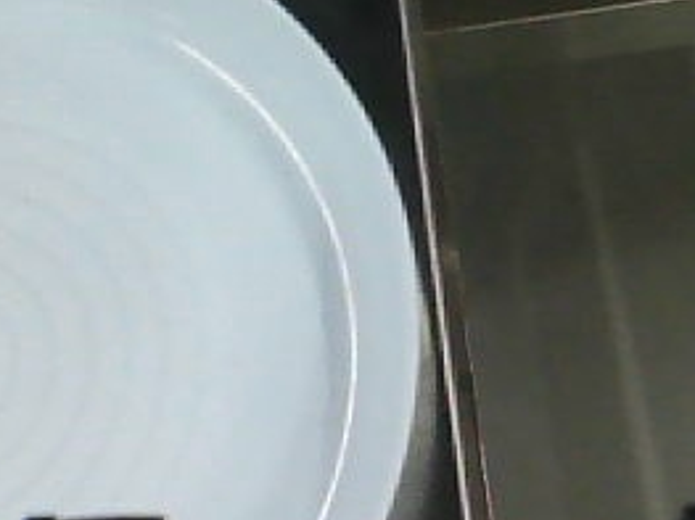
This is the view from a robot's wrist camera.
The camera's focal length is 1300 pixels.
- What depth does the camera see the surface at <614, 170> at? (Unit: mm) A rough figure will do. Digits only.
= 1148
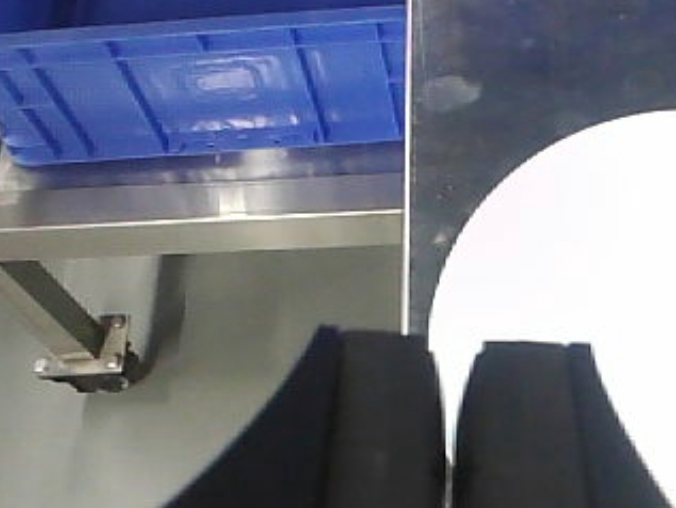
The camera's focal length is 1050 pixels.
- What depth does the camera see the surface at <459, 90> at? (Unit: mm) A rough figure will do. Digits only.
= 419
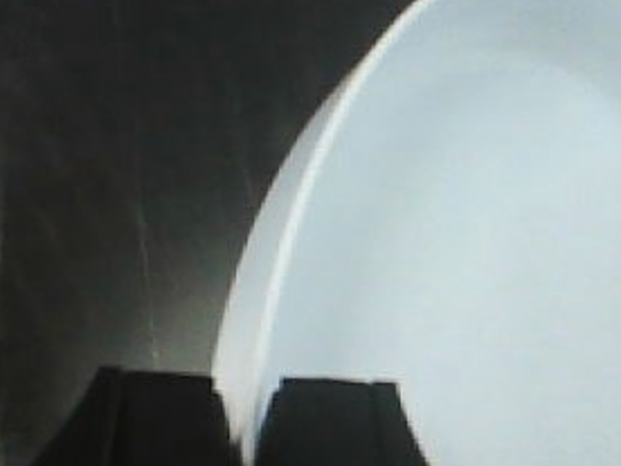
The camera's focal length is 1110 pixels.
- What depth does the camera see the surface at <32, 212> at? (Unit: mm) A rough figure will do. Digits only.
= 225
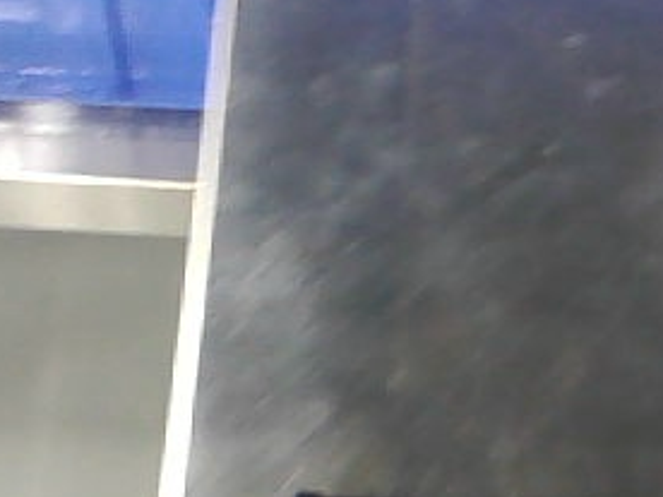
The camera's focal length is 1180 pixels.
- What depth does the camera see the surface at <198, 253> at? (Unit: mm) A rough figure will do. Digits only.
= 275
